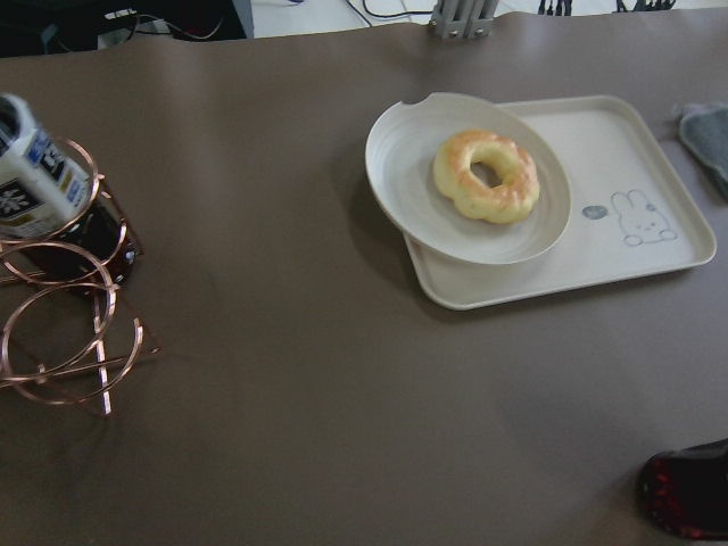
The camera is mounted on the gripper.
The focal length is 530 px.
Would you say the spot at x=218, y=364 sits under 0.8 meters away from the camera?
yes
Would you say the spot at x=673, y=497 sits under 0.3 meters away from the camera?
no
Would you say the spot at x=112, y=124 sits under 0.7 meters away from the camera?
yes
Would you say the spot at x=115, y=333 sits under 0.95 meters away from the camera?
yes
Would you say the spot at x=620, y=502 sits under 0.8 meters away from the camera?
yes
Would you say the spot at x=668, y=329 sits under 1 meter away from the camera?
yes
